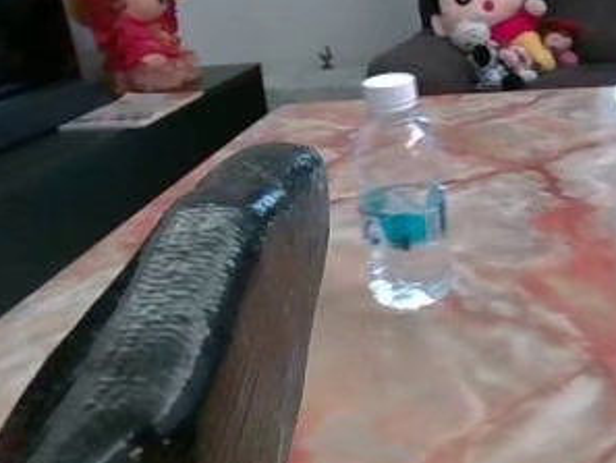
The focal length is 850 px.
Prompt: Width of the bottle seen at [399, 158] please. (in cm)
Response: 4.9 centimetres

Prompt: If you measured the bottle seen at [399, 158] with a tape, what would you get along its longest side? (in cm)
Response: 13.9 centimetres

Prompt: I want to know how far the bottle seen at [399, 158] is from the camera. (in cm)
Response: 47.2 centimetres

